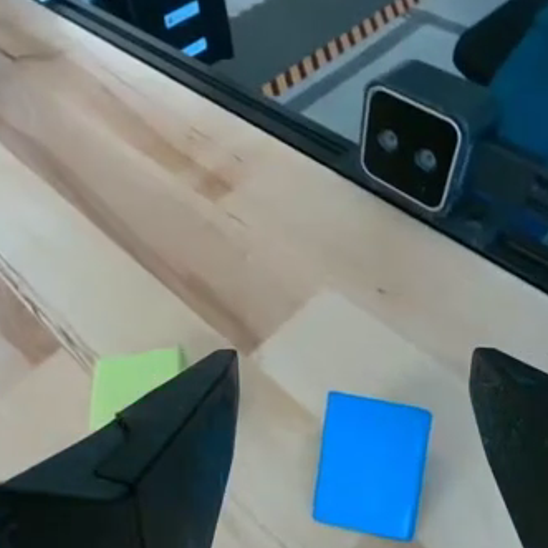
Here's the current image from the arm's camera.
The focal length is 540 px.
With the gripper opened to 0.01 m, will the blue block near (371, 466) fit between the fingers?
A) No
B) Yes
A)
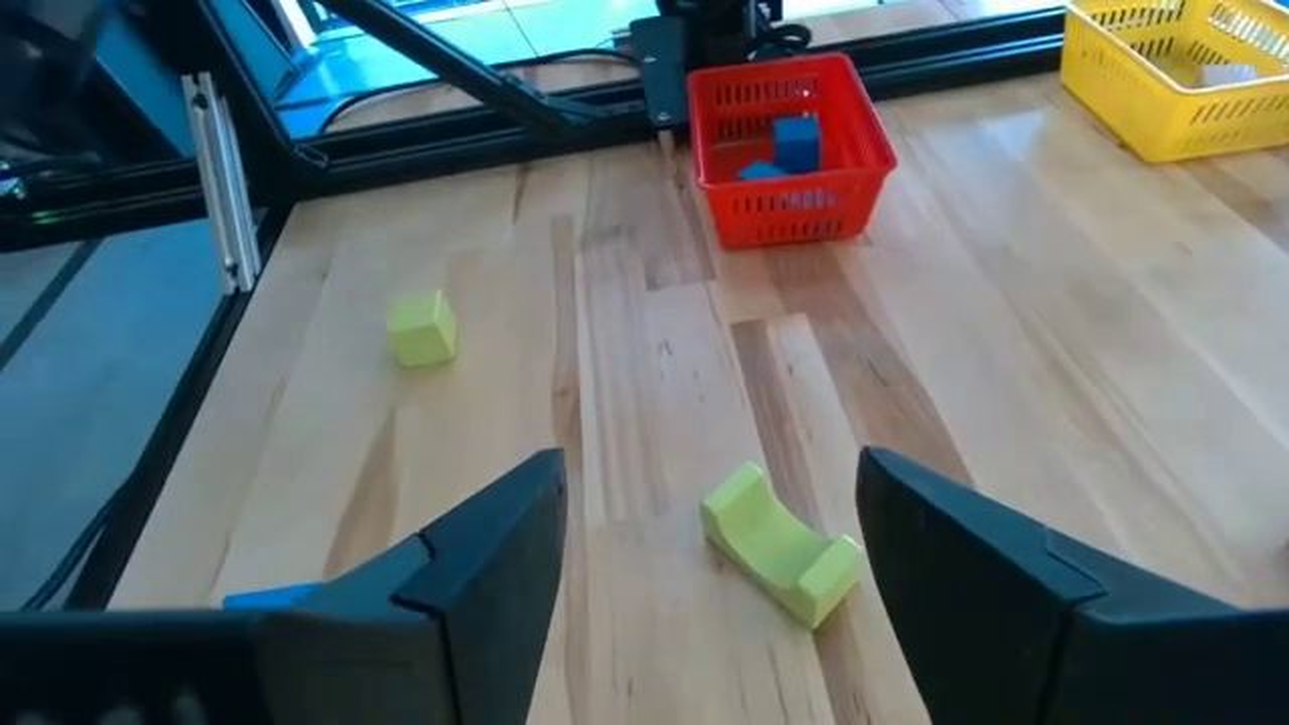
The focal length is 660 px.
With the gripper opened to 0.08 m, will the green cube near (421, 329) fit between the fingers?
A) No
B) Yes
B)
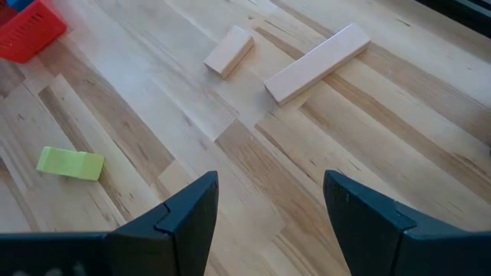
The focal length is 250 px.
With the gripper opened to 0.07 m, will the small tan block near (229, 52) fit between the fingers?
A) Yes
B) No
A)
